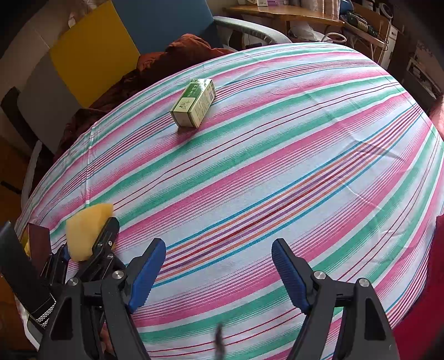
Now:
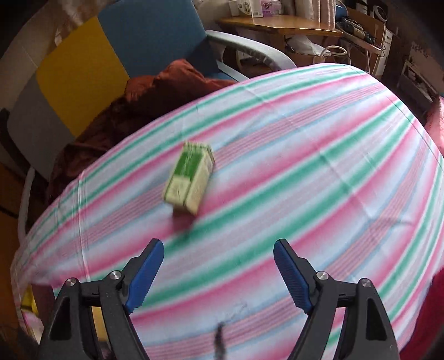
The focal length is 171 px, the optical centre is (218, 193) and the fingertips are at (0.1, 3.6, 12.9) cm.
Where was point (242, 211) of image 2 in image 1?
[238, 124]
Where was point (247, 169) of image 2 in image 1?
[242, 99]
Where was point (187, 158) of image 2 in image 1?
[193, 87]
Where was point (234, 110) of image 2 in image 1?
[233, 66]
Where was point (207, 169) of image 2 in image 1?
[209, 97]
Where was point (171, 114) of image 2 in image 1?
[180, 72]
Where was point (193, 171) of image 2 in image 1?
[198, 93]
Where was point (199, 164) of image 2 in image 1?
[203, 89]
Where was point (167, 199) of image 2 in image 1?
[174, 112]
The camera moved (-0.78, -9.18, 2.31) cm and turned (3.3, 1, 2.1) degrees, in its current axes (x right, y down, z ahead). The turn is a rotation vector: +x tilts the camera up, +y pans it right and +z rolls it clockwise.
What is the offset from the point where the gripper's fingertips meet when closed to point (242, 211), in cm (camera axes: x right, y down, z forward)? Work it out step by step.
Same point in image 1: (238, 124)
Lens distortion: too large to triangulate
Estimated depth ≈ 17.7 cm
Right of the camera = (x − centre x) × depth / focal length = (242 − 218) × 17.7 / 171 = 2.5 cm
Down from the camera = (y − centre y) × depth / focal length = (211 − 193) × 17.7 / 171 = 1.9 cm
Offset = (right, down, depth) − fingertips = (2.5, 1.9, 17.7) − (0.1, 3.6, 12.9) = (2.4, -1.7, 4.8) cm
Between the fingers? no
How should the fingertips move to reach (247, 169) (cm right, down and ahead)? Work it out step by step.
Same point in image 1: (242, 99)
Lens distortion: too large to triangulate
Estimated depth ≈ 19.5 cm
Right of the camera = (x − centre x) × depth / focal length = (247 − 218) × 19.5 / 171 = 3.3 cm
Down from the camera = (y − centre y) × depth / focal length = (169 − 193) × 19.5 / 171 = -2.7 cm
Offset = (right, down, depth) − fingertips = (3.3, -2.7, 19.5) − (0.1, 3.6, 12.9) = (3.2, -6.3, 6.6) cm
Between the fingers? no
